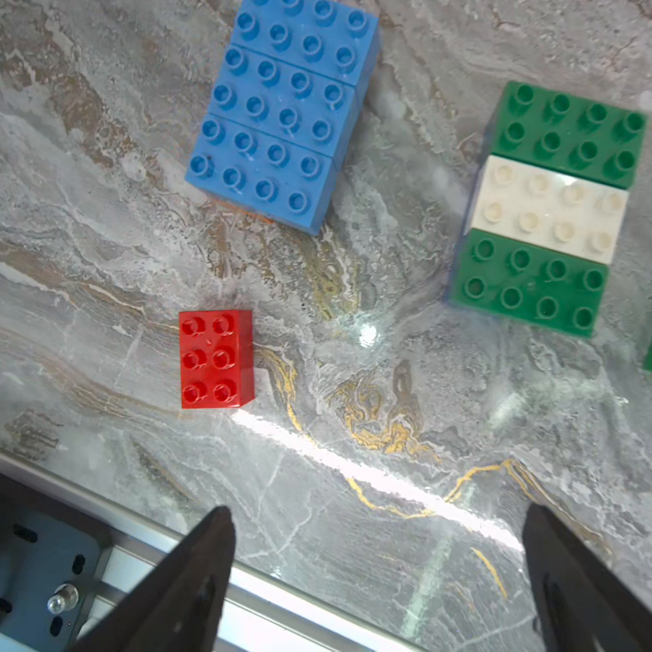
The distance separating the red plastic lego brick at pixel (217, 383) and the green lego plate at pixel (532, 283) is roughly 15.9 centimetres.
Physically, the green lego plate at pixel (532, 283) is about 6.5 centimetres in length.
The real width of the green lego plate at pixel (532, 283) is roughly 3.1 centimetres.
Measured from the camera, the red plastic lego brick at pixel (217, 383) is 18.7 centimetres away.
